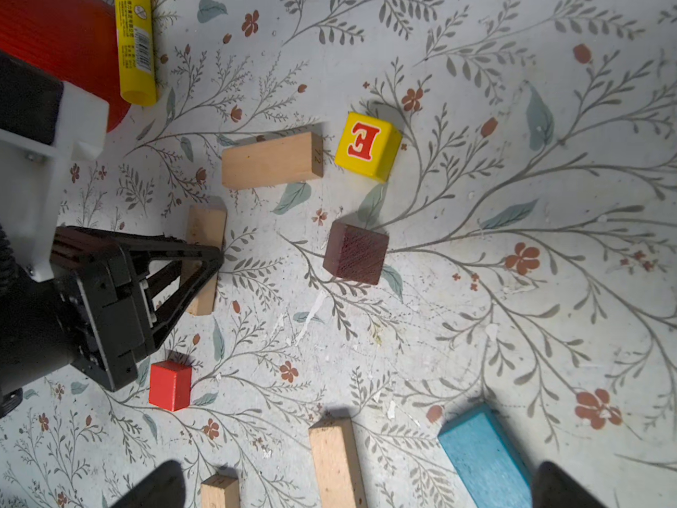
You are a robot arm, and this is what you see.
<question>Seen from the camera, does reaching the red cube @ (170, 378) from its right put the hand between the blue plank @ (476, 443) and the red cube @ (170, 378)?</question>
<answer>yes</answer>
<question>If this photo were rotated 90 degrees clockwise, would the red cube @ (170, 378) be above or below the tan plank @ (333, 443)?</question>
<answer>above</answer>
<question>If the two were slid sideways, each keeping its distance from the camera, until they overlapped in the picture, which of the blue plank @ (476, 443) or the red cube @ (170, 378) would be on top?</question>
<answer>the blue plank</answer>
<question>Which is horizontally closer to the left edge of the image, the blue plank @ (476, 443) or the tan plank @ (333, 443)?</question>
<answer>the tan plank</answer>
